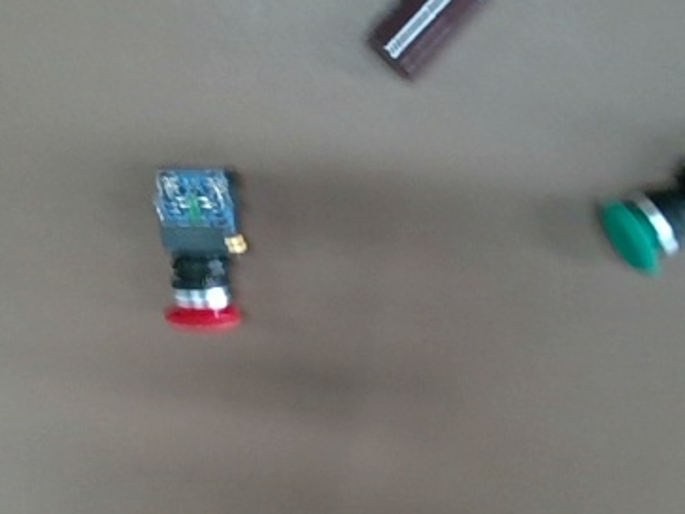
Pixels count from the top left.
closest to lens, point (251, 477) or point (468, 38):
Point (468, 38).
Distance (point (576, 203), point (468, 276)):
63 mm.
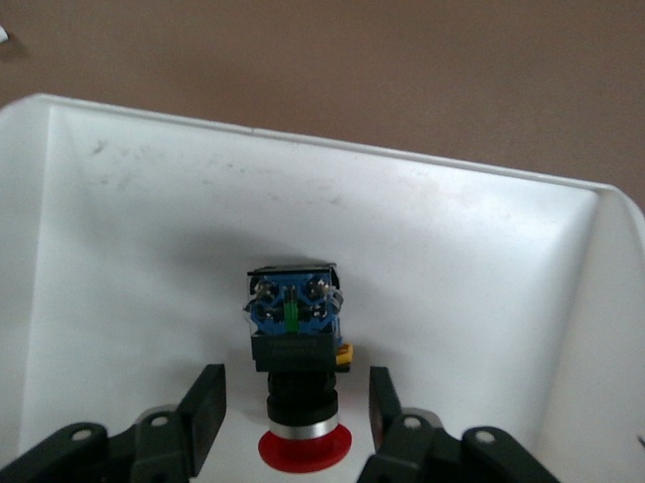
Distance (point (146, 194), point (343, 200)):
94 mm.
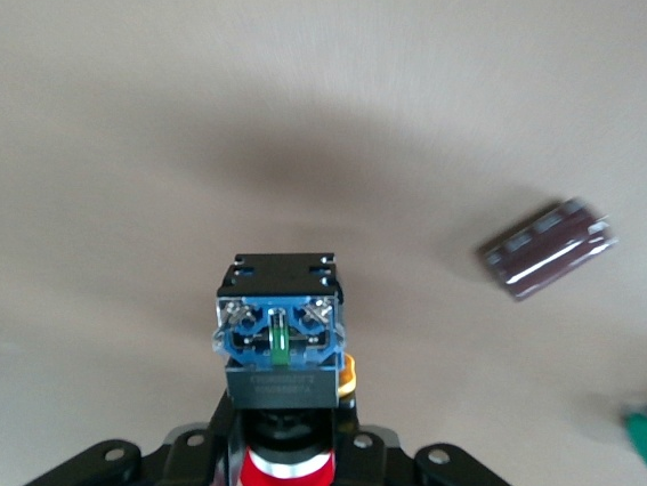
Distance (point (265, 458), point (641, 257)):
215 mm.
